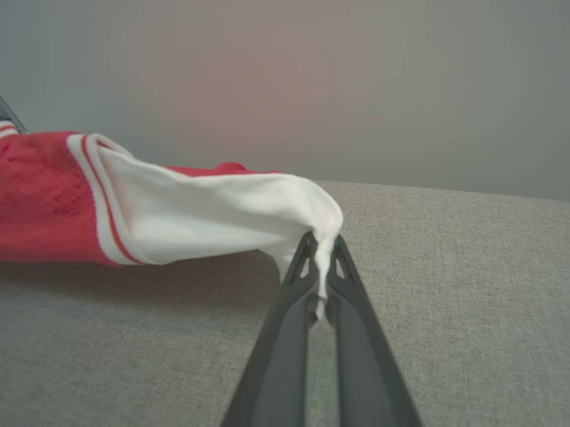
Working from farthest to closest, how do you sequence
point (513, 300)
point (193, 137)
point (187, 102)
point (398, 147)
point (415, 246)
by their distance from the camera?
point (193, 137) > point (187, 102) > point (398, 147) > point (415, 246) > point (513, 300)

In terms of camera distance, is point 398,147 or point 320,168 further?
point 320,168

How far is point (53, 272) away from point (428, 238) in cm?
27.7

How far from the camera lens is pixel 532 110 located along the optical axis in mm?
318

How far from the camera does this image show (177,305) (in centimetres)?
18.8

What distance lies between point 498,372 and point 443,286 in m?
0.05

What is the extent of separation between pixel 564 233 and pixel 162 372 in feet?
0.98

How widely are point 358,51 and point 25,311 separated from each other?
1.305ft

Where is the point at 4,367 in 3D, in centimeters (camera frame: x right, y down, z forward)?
(-15.9, 8.7, 16.9)

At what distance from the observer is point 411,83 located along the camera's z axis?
349 mm

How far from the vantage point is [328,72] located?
0.38 m

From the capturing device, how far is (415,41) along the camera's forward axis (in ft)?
1.04

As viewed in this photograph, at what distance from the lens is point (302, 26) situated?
350mm

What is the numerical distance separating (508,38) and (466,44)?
4.1 cm

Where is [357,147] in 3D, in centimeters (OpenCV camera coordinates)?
(11.3, -10.2, 43.9)

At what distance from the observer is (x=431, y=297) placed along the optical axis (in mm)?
175

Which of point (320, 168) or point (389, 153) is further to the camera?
point (320, 168)

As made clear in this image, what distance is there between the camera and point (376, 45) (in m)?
0.34

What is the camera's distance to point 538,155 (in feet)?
1.15

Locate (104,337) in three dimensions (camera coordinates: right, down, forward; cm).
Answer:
(-10.5, 7.3, 17.7)

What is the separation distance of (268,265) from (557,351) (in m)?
0.18

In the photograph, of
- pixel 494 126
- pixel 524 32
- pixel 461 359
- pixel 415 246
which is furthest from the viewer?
pixel 494 126

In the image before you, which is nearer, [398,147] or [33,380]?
[33,380]
